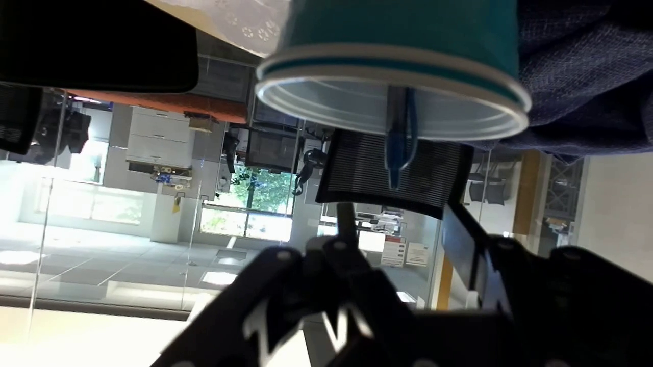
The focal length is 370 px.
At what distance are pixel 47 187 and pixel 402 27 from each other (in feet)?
18.114

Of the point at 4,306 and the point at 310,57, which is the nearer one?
the point at 310,57

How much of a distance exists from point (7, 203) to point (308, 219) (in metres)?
3.503

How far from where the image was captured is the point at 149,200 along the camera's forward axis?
4.767 metres

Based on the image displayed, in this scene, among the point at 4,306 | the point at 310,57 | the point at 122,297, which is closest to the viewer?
the point at 310,57

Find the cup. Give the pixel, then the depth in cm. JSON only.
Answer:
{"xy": [398, 26], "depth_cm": 10.6}

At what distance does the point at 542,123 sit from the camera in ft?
1.136

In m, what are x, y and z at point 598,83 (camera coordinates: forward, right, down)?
(0.292, 0.209, -0.079)

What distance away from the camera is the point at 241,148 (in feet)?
14.807

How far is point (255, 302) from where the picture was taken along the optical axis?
97 mm

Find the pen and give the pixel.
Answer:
[395,148]

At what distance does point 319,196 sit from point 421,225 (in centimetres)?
309.8

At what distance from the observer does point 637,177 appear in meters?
3.866

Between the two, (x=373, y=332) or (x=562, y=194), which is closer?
(x=373, y=332)

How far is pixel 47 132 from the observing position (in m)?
4.292

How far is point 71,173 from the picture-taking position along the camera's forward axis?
4.492 m

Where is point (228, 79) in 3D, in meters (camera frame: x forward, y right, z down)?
(3.392, -0.917, -0.952)

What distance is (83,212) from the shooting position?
15.226 ft

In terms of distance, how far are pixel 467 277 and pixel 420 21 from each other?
3.59 inches
